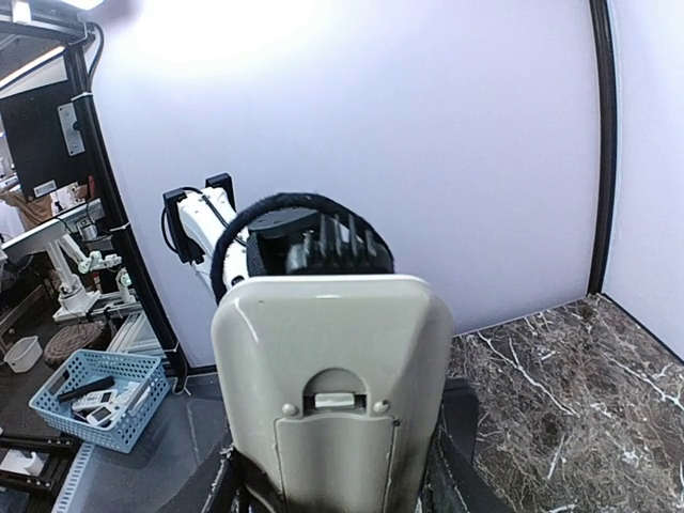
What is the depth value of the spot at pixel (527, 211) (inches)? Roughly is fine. 27
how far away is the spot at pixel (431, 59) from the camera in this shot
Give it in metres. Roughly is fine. 0.55
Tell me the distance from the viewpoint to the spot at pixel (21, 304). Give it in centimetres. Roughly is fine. 263
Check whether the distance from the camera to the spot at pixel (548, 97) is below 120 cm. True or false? true
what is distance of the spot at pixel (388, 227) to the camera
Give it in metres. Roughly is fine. 0.67
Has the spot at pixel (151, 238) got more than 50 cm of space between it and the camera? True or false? true
